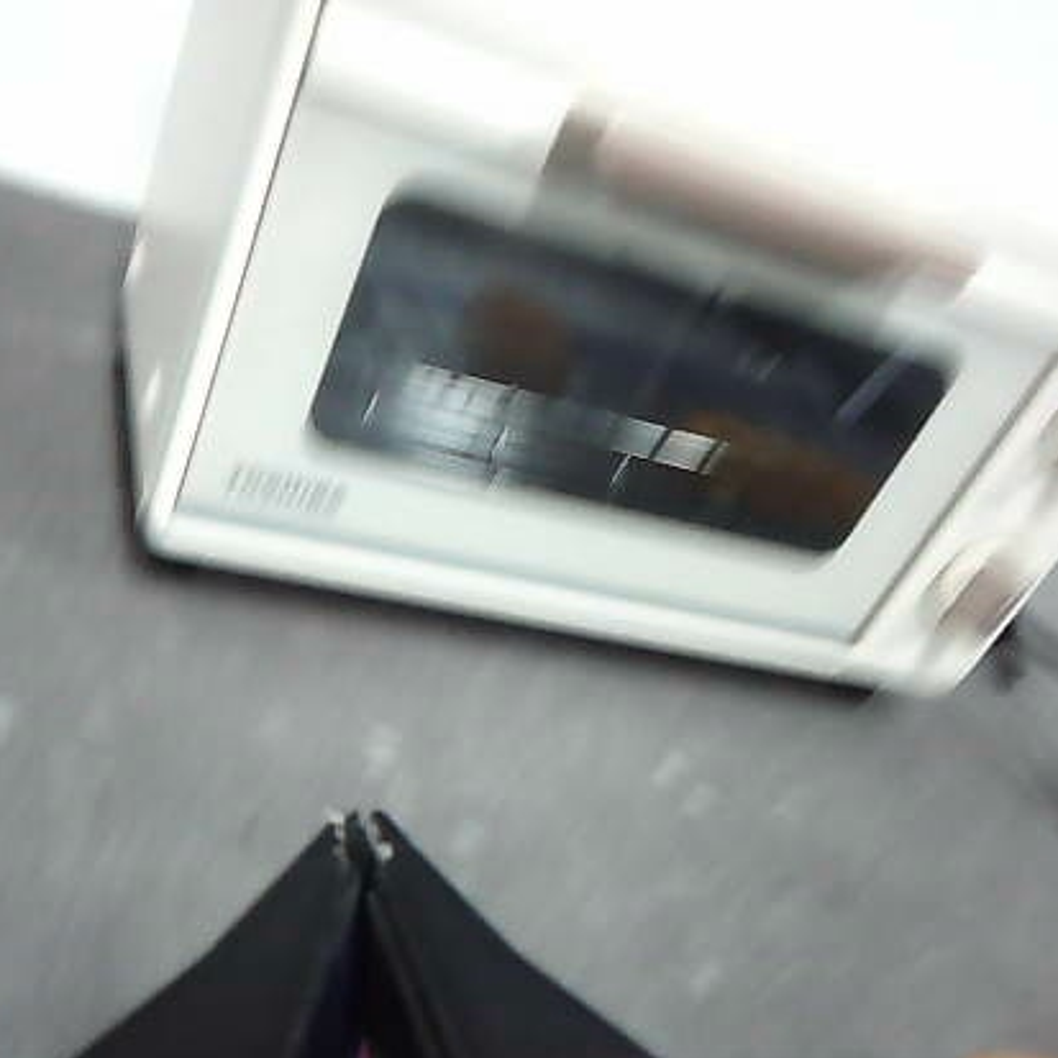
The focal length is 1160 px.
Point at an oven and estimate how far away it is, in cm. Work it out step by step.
Pixel: (623, 388)
Edge pixels: (590, 635), (690, 83)
Size in the image = √((690 - 590)² + (635 - 83)²) = 561 px
True size ≈ 19.8 cm
Distance from the camera = focal length · true size / size in the image = 1160 · 19.8 / 561 = 40.9 cm
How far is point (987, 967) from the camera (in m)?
0.40
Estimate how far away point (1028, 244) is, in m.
0.38
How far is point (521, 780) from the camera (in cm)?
39.6
